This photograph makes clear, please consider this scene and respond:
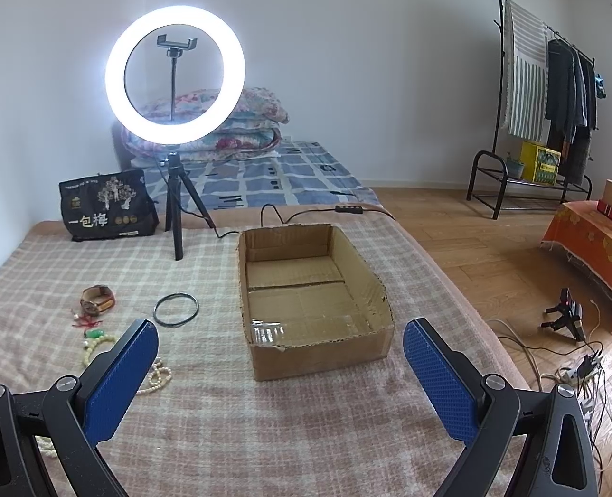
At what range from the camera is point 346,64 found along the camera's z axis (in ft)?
4.892

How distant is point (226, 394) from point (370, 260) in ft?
1.137

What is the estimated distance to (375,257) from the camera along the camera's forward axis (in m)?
0.535

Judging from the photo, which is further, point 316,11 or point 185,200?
point 316,11

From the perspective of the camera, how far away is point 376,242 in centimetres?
58.6

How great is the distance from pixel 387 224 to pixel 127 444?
2.058 feet

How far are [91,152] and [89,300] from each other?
2.644ft

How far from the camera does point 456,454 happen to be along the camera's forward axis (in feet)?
0.710

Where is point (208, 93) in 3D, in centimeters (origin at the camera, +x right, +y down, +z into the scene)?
(-40.9, -66.3, 107.5)

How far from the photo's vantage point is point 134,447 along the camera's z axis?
0.206 m

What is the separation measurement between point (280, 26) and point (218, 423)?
179.6 cm

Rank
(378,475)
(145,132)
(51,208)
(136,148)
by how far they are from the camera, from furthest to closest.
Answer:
(136,148) → (51,208) → (145,132) → (378,475)

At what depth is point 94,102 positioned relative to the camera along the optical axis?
0.811 m

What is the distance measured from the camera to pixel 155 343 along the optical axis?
0.100 m

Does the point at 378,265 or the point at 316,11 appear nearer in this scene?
the point at 378,265

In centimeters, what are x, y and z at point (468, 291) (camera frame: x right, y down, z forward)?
(61.8, 16.6, 98.1)

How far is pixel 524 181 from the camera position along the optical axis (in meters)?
1.565

